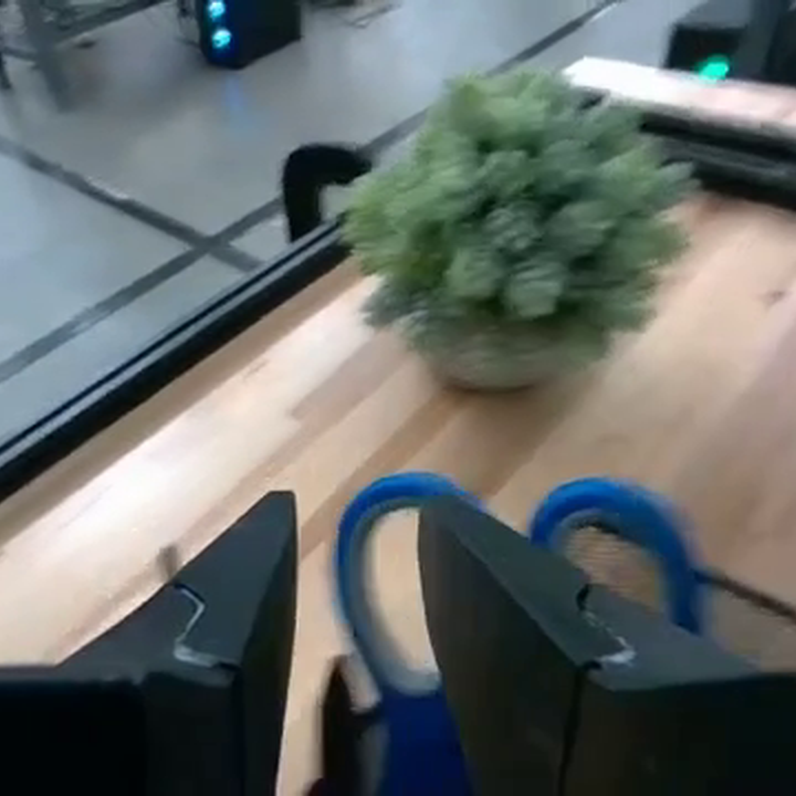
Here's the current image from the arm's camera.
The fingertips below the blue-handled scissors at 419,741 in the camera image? No.
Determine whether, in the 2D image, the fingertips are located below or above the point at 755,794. In the 2D image, the fingertips are above the point at 755,794.
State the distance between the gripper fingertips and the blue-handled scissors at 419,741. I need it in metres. It measures 0.066 metres.
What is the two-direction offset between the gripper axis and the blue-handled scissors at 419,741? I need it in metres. It's 0.013 metres right and 0.062 metres down in the gripper's frame.
